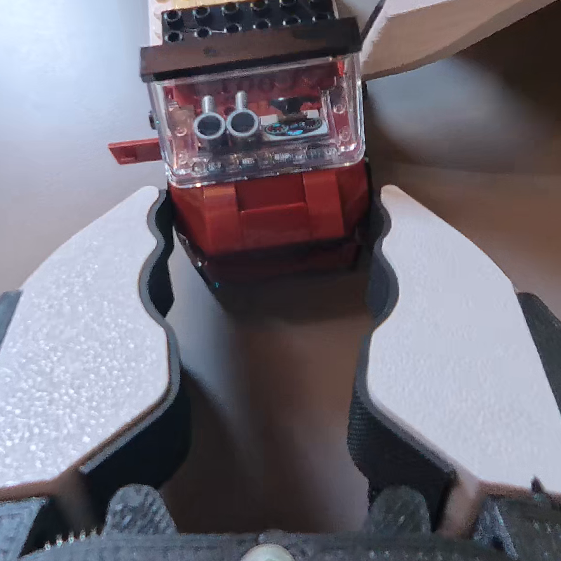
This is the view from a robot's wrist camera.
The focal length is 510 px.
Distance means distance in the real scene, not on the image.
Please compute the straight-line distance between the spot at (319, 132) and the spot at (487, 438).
7.8 centimetres
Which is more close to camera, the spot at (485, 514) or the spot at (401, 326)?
The spot at (485, 514)
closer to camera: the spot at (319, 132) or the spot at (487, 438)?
The spot at (487, 438)
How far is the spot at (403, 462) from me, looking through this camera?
7.2 centimetres
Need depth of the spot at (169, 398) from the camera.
7.4 centimetres
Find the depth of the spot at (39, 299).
8.9 centimetres
